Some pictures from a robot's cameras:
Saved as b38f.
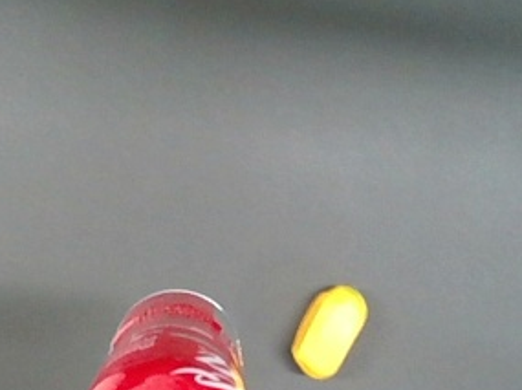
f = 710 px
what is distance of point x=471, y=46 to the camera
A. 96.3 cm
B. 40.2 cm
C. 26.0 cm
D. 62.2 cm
D.
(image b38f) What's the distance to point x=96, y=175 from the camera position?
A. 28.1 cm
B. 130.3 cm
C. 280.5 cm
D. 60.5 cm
D.
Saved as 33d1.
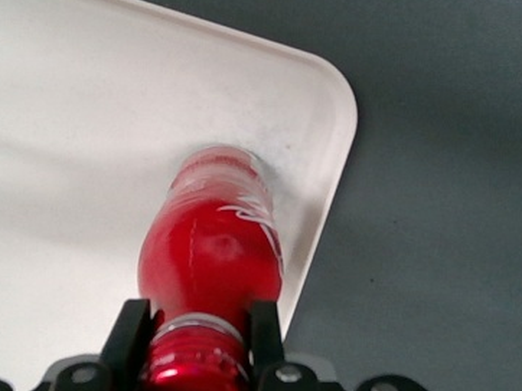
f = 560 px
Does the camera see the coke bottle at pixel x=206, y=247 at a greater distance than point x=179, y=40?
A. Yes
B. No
B.
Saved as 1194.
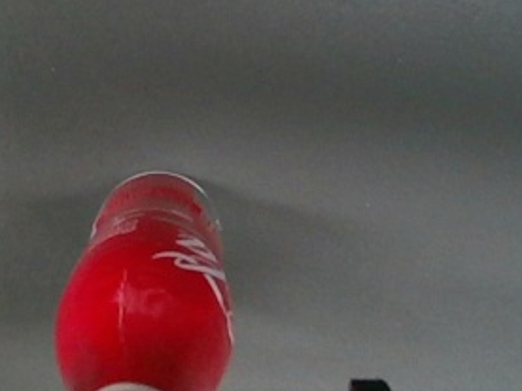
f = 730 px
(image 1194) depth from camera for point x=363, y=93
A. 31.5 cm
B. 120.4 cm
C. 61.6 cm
A.
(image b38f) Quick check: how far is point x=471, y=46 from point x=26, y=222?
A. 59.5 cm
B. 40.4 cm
B.
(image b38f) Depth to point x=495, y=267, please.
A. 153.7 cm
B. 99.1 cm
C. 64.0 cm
C.
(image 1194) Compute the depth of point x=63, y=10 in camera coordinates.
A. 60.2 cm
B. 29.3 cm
B.
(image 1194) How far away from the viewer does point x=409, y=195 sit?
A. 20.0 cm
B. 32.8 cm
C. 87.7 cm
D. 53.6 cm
B.
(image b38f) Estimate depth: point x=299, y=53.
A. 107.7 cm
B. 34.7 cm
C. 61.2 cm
C.
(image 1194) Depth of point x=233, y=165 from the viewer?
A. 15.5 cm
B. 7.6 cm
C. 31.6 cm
C.
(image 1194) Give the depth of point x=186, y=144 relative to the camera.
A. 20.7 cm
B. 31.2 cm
B.
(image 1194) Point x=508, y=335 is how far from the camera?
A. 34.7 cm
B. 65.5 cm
A.
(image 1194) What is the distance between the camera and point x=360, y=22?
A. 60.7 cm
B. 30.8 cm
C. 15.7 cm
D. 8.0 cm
B.
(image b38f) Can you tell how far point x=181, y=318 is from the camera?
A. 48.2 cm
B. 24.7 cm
B.
